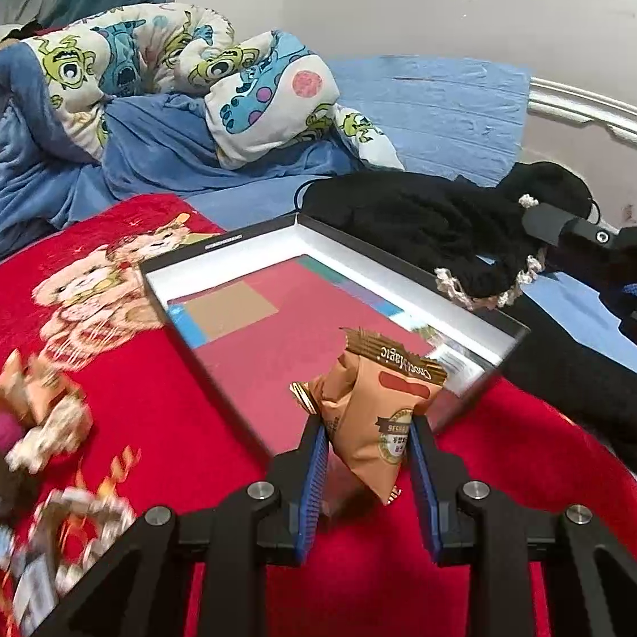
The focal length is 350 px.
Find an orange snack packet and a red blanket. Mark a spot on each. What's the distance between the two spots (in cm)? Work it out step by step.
Orange snack packet: at (369, 396), depth ≈ 10.7 cm
Red blanket: at (369, 601), depth ≈ 13.3 cm
Gap in the image plane ≈ 11.2 cm
Depth gap = 13.3 - 10.7 = 2.6 cm
Distance = sqrt(gap in the image plane^2 + depth gap^2) = sqrt(11.2^2 + 2.6^2) = 11.5 cm
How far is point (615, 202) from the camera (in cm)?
56.5
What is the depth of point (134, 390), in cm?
22.2
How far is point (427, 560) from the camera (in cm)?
15.3
